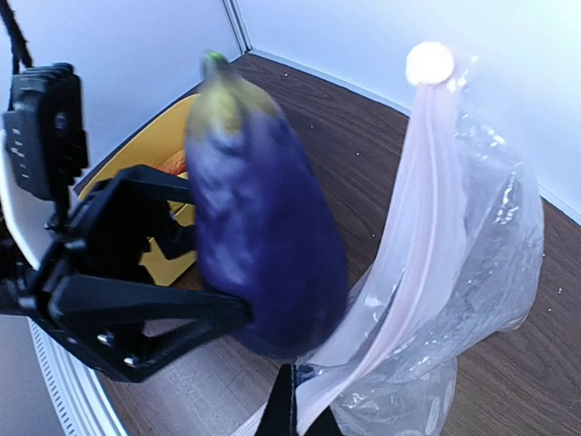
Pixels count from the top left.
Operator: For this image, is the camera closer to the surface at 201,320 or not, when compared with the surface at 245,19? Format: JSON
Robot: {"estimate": true}
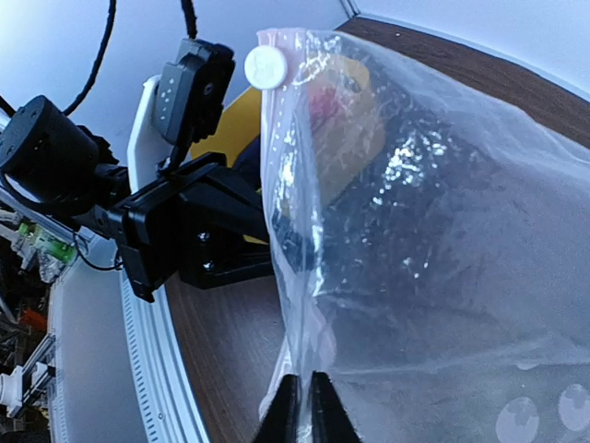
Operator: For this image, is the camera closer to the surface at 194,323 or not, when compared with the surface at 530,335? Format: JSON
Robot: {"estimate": false}
